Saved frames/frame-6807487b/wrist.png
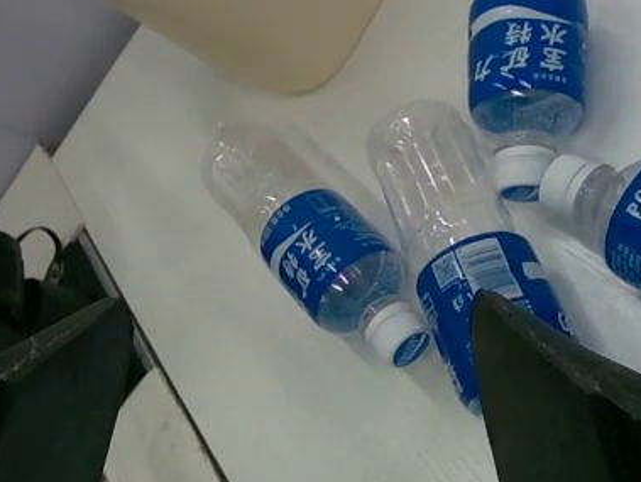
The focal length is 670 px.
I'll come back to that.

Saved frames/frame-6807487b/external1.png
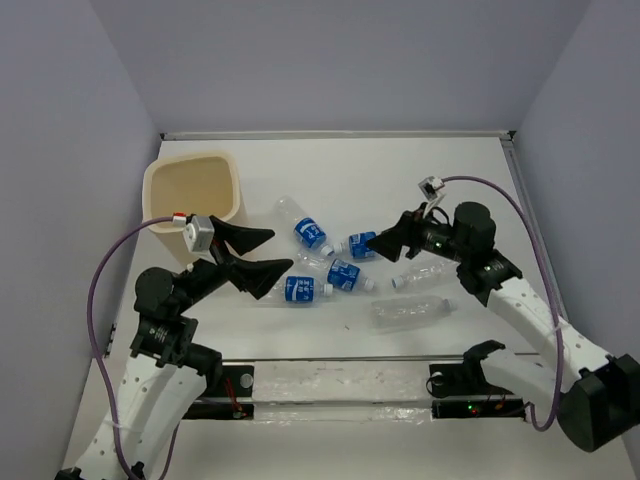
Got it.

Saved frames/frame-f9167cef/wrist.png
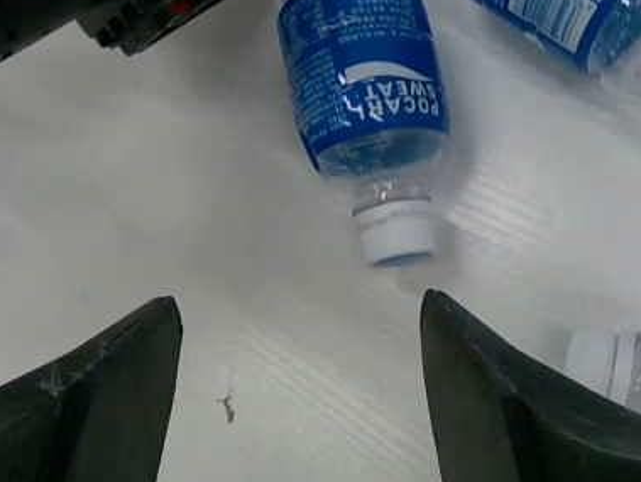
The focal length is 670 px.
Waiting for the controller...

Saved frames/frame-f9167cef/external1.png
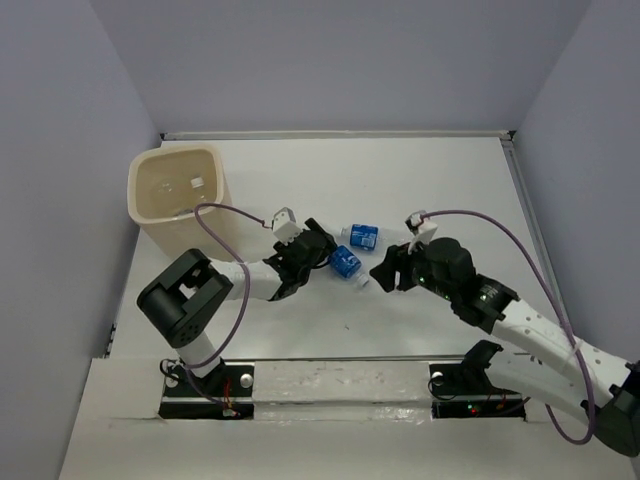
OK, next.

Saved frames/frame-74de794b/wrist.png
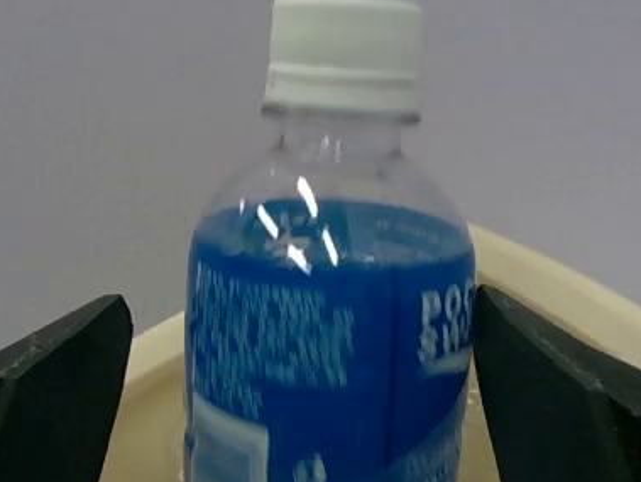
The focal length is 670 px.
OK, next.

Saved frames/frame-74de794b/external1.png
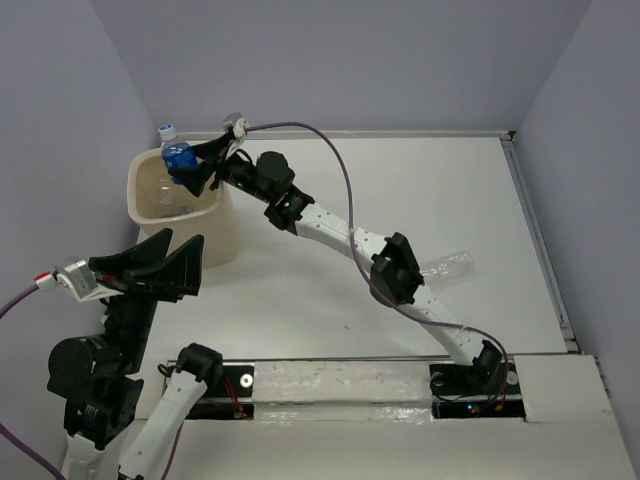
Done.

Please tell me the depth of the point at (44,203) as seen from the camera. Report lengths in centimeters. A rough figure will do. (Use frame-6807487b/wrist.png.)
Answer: 73 cm
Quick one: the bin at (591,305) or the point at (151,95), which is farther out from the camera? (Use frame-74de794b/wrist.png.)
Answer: the point at (151,95)
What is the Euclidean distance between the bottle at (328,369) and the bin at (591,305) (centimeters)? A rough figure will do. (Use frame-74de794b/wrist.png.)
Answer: 16 cm
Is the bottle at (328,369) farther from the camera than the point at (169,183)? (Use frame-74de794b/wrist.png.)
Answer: no
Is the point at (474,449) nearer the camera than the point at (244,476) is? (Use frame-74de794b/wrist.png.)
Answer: no
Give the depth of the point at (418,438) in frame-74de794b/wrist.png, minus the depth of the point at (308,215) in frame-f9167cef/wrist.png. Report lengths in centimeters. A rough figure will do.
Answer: -19 cm
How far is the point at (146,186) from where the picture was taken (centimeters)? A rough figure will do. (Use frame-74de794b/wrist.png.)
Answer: 40 cm
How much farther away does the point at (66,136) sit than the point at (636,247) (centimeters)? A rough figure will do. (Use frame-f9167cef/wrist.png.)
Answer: 12 cm
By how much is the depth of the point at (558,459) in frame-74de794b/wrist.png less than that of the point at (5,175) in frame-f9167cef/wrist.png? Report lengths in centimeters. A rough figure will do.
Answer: 30 cm
